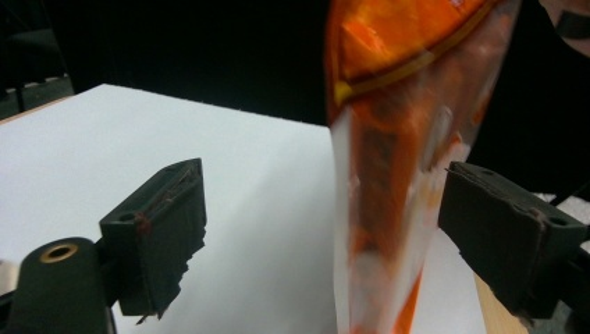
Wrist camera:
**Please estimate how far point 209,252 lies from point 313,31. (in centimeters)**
82.6 centimeters.

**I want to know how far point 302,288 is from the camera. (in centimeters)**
20.1 centimeters.

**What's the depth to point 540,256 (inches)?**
2.6 inches.

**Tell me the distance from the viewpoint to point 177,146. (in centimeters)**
33.3 centimeters.

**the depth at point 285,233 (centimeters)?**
24.0 centimeters.

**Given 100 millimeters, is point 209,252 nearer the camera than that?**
No.

